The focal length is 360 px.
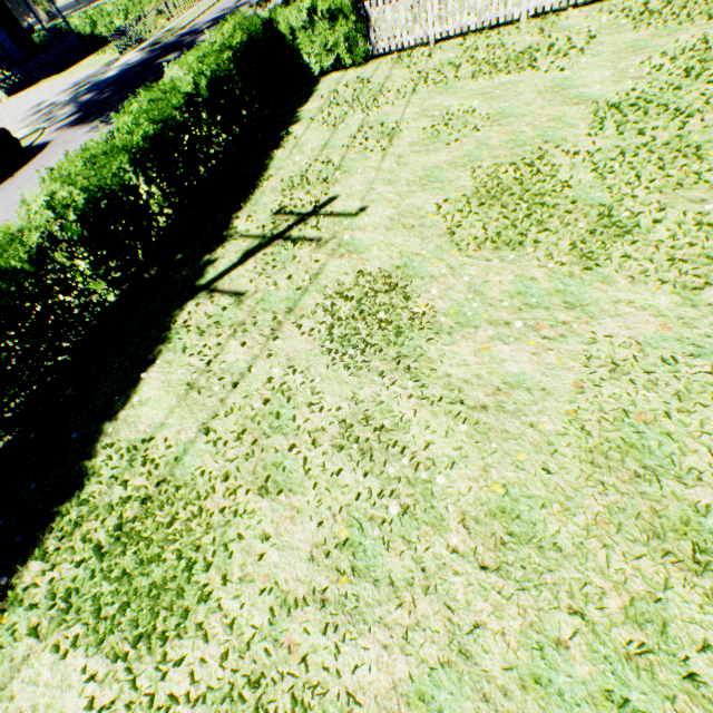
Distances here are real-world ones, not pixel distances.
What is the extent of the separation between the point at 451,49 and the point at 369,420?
38.2ft

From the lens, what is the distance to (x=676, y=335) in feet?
12.9

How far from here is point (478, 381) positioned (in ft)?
13.9

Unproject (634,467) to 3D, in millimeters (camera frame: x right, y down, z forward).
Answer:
(2607, 1040, 3344)

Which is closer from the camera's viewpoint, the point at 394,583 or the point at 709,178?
the point at 394,583

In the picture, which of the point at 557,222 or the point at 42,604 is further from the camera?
the point at 557,222

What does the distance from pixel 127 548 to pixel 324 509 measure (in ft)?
7.92

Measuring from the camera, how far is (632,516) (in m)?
3.14

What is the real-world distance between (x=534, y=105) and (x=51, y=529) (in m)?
11.0

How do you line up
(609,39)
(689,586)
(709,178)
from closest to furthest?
(689,586) < (709,178) < (609,39)

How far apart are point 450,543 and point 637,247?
14.6ft

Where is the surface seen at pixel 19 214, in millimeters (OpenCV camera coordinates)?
(-5358, -2258, 5668)

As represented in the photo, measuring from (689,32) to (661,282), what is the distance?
7.41 meters

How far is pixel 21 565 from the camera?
442 centimetres

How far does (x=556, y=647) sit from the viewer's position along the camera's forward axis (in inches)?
110

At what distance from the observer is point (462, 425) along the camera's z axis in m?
3.93

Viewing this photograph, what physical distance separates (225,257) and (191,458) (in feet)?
13.7

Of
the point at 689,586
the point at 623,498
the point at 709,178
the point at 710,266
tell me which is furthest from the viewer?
the point at 709,178

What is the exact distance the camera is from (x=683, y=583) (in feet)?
9.13

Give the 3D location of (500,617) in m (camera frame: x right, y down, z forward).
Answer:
(1.20, 2.18, 2.97)

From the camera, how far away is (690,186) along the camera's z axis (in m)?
5.03

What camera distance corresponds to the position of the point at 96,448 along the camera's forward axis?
17.0 feet

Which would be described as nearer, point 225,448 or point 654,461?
point 654,461
